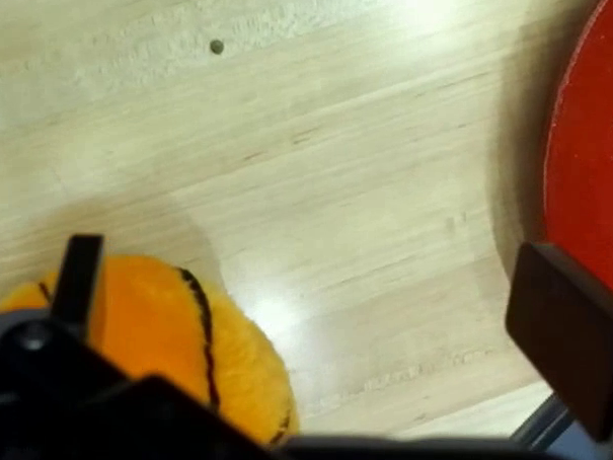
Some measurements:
In camera coordinates, point (545, 271) has a depth of 157 mm.
In camera coordinates, point (417, 124) has a depth of 347 mm.
In camera coordinates, point (315, 433) has a depth of 385 mm.
In camera coordinates, point (195, 59) has a depth of 307 mm.
In camera coordinates, point (66, 92) has a depth of 294 mm.
In camera coordinates, point (458, 120) has a depth of 352 mm.
Seen from the camera, point (255, 44) lies at a depth of 313 mm.
